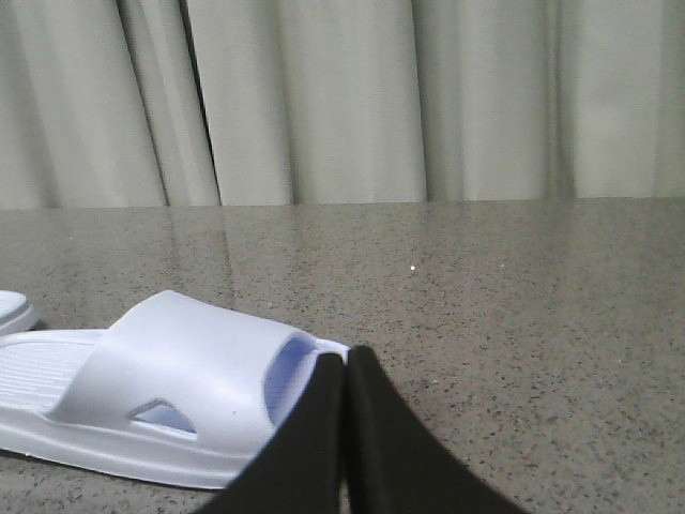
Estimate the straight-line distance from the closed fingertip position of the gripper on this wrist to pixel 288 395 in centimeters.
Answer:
14.1

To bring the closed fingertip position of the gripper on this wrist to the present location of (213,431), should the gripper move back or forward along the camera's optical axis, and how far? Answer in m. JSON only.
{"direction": "forward", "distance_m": 0.105}

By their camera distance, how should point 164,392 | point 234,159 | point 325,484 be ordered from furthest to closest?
point 234,159, point 164,392, point 325,484

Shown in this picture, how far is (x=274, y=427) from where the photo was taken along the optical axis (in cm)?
22.1

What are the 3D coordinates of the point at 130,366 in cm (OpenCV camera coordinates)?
(-9.6, 5.4, 23.4)

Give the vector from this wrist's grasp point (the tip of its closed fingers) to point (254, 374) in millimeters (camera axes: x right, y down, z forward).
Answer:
(-43, 26, 120)

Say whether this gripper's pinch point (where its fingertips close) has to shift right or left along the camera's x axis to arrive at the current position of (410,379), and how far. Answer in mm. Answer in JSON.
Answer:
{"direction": "right", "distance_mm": 35}

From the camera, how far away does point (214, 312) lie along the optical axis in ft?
0.925

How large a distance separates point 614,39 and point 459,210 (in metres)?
0.237

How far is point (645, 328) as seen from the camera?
328 mm

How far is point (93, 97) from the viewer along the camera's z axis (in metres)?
0.664

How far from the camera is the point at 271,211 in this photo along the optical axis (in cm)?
64.4

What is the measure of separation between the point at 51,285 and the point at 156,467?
0.296 metres

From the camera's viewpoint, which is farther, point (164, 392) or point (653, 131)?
point (653, 131)

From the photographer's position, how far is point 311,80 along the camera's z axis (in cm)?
63.4

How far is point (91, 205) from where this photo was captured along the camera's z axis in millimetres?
728

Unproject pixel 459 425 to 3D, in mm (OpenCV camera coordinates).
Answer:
(55, 88, 257)

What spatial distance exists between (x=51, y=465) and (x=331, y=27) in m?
0.517

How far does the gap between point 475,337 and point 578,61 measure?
0.388 m

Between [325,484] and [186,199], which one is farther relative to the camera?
[186,199]

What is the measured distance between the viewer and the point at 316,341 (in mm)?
291

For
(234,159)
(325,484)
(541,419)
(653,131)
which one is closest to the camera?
(325,484)

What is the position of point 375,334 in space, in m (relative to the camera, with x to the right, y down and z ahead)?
(0.019, 0.058, 0.344)

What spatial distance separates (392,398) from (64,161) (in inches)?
29.74

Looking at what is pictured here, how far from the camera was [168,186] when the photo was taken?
696 mm

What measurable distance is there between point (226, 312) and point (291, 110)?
0.415 m

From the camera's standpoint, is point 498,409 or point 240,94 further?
point 240,94
